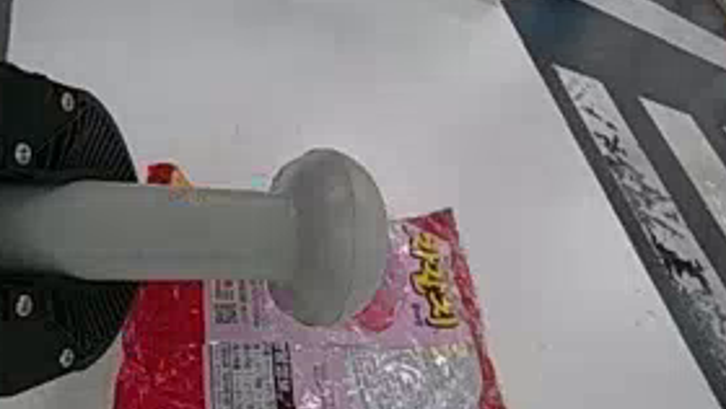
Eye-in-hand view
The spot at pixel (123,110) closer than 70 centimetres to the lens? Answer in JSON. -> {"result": true}
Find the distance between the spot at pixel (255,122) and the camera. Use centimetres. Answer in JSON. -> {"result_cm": 42.3}
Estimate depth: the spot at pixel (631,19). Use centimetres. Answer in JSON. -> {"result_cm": 414.3}
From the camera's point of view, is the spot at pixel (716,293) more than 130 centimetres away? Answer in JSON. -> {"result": true}
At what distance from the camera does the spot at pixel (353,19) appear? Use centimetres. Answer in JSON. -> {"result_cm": 58.7}
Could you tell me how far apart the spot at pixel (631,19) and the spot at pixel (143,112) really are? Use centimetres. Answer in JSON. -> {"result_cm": 444.4}
